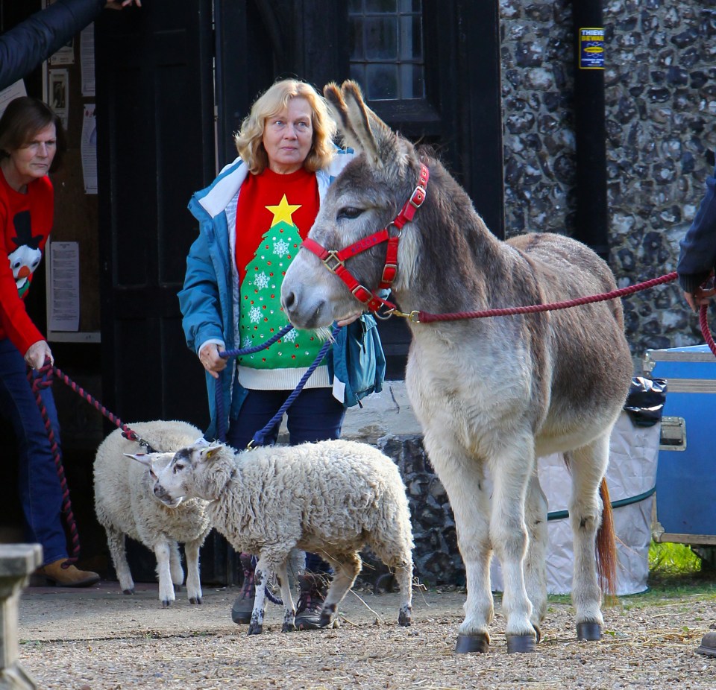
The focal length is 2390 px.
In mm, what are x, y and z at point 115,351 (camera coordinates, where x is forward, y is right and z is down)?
(13961, -1416, 37)

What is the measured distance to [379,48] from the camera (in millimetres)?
13781

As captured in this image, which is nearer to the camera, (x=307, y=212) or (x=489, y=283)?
(x=489, y=283)

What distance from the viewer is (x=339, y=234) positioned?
8.17 m

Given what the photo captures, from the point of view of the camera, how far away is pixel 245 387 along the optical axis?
1062 cm

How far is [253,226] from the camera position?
10.4 m

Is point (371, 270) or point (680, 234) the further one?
point (680, 234)

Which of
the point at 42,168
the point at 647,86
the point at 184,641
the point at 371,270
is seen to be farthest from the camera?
the point at 647,86

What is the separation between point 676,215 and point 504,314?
10.3 meters

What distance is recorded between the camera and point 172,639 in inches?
401

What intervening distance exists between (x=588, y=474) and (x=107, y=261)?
4797mm

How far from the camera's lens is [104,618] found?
1153 cm

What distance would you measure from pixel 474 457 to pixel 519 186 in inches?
383

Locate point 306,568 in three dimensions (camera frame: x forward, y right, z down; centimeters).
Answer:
(1111, -24, 104)

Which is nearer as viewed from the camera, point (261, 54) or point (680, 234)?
point (261, 54)

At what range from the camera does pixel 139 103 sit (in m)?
13.7

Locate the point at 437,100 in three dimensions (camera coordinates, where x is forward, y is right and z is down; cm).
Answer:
(1362, 45, -140)

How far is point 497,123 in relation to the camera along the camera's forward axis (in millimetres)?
13523

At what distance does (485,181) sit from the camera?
13.5 metres

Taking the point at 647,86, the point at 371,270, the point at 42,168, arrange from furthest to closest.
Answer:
the point at 647,86 → the point at 42,168 → the point at 371,270

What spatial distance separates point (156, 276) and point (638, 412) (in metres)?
2.94

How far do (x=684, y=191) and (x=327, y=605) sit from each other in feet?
28.6

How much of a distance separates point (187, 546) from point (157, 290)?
1.87m
